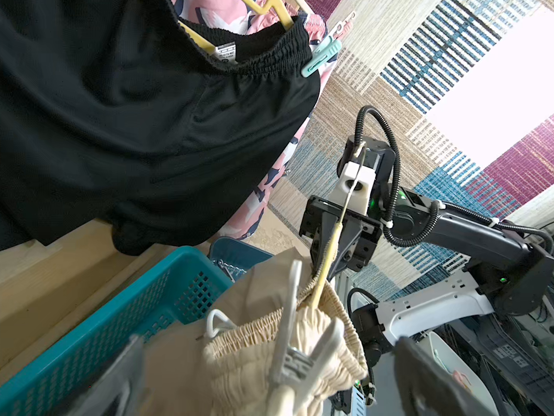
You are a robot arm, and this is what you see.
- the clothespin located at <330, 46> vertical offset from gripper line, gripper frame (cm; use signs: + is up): 8.0
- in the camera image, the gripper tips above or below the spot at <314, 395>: above
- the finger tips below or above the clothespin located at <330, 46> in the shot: below
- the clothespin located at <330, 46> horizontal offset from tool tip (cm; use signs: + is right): 7.4
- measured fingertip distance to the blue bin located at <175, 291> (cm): 36.6
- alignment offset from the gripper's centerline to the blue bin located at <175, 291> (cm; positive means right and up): -15.3, -24.3
